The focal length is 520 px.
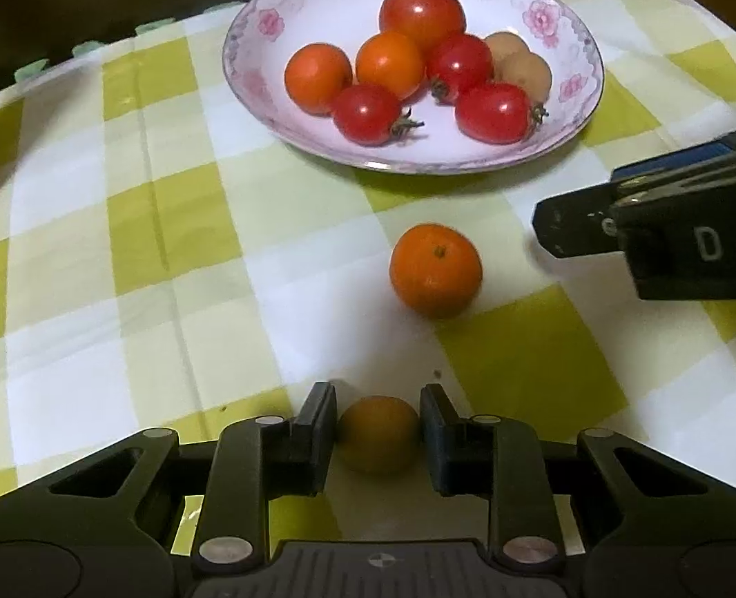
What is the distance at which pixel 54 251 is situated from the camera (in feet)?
0.660

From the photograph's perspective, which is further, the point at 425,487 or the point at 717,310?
the point at 717,310

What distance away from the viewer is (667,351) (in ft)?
0.589

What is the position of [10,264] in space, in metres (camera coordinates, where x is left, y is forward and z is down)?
(0.165, 0.198, -0.014)

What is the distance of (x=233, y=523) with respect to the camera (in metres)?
0.069

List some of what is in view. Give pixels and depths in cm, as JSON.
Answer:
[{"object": "small dull-orange fruit", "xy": [378, 437], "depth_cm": 14.5}, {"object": "flowered white plate", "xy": [307, 12], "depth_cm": 25.5}]

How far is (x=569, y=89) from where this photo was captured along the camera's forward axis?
8.57 inches

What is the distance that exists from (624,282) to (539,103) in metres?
0.089

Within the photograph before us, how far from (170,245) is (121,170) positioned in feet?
0.188

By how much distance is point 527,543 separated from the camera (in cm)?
6.3

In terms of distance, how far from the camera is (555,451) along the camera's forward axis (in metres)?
0.096

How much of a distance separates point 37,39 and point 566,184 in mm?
331

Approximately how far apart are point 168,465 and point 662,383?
0.172 m

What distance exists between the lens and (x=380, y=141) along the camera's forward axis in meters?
0.210

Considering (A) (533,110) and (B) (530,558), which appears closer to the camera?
(B) (530,558)

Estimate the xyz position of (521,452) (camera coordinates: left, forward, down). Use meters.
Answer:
(-0.028, 0.090, 0.028)

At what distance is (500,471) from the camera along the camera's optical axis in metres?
0.084

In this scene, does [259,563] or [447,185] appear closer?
[259,563]
